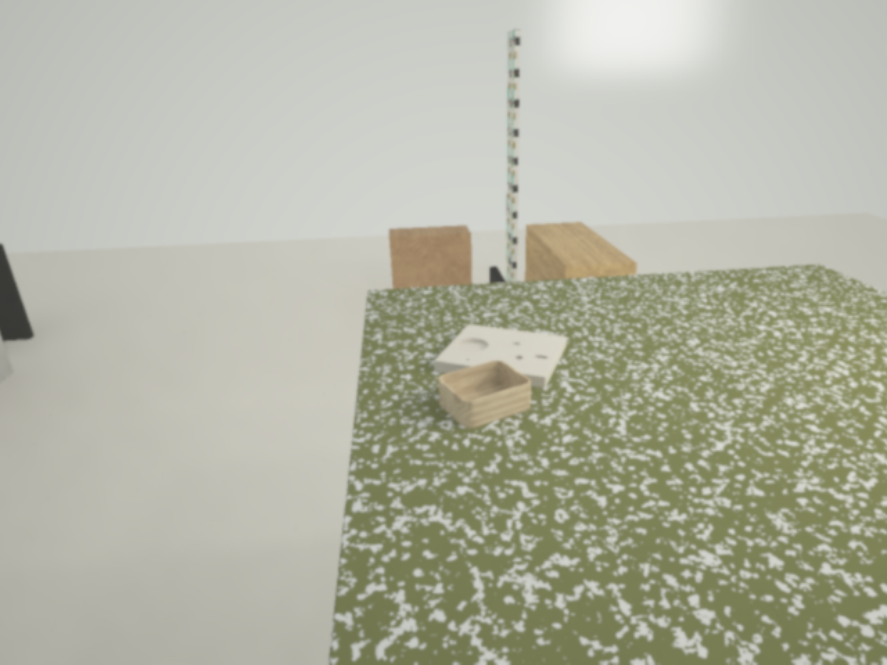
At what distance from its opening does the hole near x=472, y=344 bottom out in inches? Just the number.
0.3
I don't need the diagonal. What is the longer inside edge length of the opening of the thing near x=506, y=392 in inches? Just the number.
3.6
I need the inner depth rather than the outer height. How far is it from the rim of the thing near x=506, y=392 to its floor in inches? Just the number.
1.3
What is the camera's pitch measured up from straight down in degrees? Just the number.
67
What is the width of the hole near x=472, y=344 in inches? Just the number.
1.9
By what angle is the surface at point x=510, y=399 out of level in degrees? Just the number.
90
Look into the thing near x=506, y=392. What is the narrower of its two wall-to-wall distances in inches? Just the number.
2.9
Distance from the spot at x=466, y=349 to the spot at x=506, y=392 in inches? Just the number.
7.3
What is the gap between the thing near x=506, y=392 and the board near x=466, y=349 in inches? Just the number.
0.3
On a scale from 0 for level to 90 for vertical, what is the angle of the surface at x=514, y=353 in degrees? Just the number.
1
